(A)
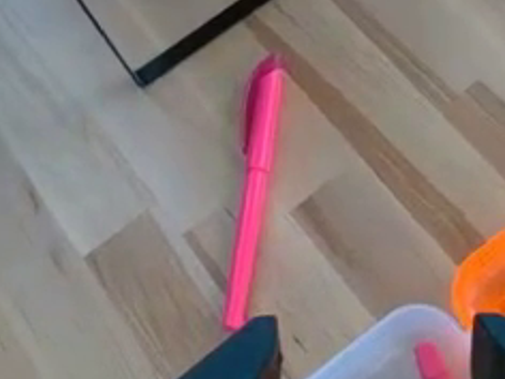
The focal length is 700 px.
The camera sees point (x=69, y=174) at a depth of 360 mm.
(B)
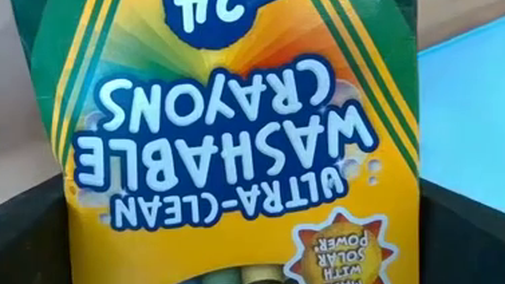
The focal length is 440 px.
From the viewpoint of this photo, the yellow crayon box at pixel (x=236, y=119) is 79 mm away.
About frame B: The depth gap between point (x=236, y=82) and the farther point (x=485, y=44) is 73 mm.
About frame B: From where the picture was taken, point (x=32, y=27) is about 72 mm away.
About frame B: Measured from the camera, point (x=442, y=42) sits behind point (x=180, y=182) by 71 mm.
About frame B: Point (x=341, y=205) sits 85 mm from the camera.
